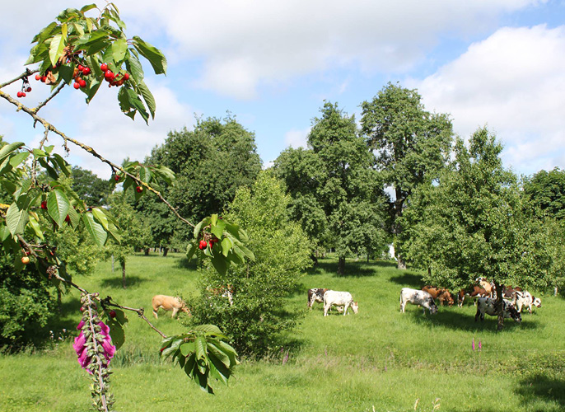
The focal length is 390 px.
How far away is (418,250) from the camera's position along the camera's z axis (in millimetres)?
28297

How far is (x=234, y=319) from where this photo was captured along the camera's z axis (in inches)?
605

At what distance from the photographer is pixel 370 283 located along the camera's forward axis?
32.2 meters

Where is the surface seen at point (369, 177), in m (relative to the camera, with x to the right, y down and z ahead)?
(7.69, -2.52, 34.91)

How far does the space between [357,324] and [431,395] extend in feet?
37.3

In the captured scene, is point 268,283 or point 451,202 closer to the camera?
point 268,283

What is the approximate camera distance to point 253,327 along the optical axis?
1522 cm

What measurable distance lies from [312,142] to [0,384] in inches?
1156

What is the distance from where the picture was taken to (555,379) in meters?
12.6

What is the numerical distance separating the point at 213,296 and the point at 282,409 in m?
6.70

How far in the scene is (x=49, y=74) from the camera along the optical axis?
7.74ft

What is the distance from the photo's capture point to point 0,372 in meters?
12.4

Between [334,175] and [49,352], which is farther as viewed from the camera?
[334,175]

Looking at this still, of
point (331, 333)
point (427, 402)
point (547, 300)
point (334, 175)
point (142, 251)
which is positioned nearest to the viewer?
point (427, 402)

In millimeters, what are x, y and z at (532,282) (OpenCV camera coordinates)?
(12007, 3660, 18938)

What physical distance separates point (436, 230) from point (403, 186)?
14.5m

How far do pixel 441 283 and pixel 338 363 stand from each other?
928cm

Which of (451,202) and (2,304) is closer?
(2,304)

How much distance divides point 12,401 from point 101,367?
34.5 ft

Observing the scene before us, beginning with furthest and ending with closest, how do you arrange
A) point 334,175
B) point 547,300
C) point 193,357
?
1. point 334,175
2. point 547,300
3. point 193,357

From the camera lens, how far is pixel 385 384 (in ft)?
38.8

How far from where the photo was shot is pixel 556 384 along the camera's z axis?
11.9m

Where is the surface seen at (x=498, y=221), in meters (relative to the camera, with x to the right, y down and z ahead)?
(10.73, 0.76, 19.56)
